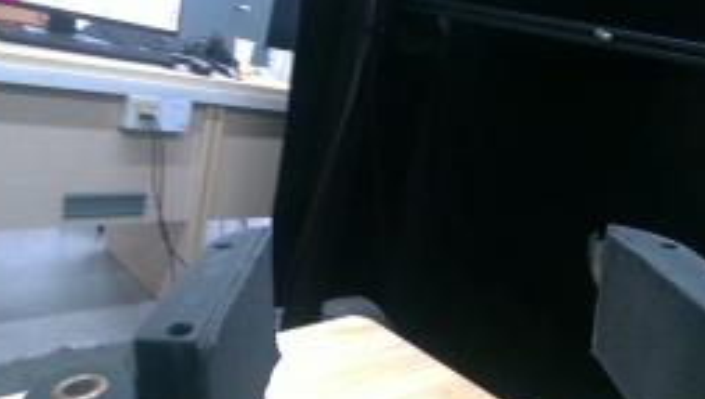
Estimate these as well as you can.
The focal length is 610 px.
What distance is point x=302, y=386 from the camera at? In meters, please.
=> About 0.59 m.
please estimate depth for point x=358, y=216
In meters, please.
=> About 1.68 m.
How far is point x=514, y=325 located from point x=302, y=386? In meters, please.
=> About 0.95 m.
Could you estimate how far point x=291, y=107 is from the camera? In meters, please.
=> About 1.53 m.
What's the spatial distance between point x=291, y=107 and point x=408, y=154? In meters, please.
=> About 0.35 m.
Depth check: which is nearer the camera, point x=207, y=168 or point x=514, y=325?
=> Point x=514, y=325.
What's the range from the camera to point x=555, y=366? In meters, please.
=> About 1.35 m.
How far does point x=408, y=154 lie from the point of view of this shot? In meters, please.
=> About 1.67 m.
